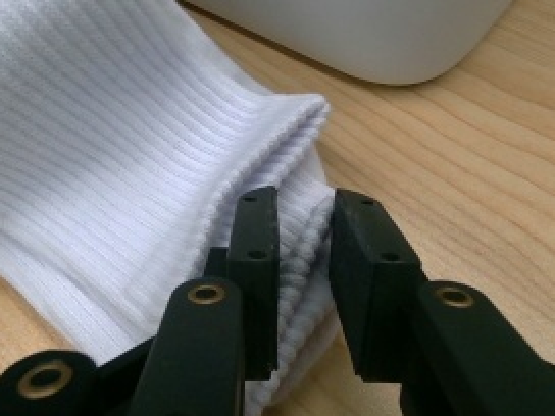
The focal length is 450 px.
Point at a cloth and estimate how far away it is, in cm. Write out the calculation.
Pixel: (60, 133)
Opposite edges: (12, 283), (177, 7)
Apparent span = √((177 - 12)² + (283 - 7)²) = 322 px
True span ≈ 8.4 cm
Depth = focal length × true span / apparent span = 450 × 8.4 / 322 = 11.7 cm
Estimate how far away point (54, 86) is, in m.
0.108
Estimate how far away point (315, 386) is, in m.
0.109
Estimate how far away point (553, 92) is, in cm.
15.0
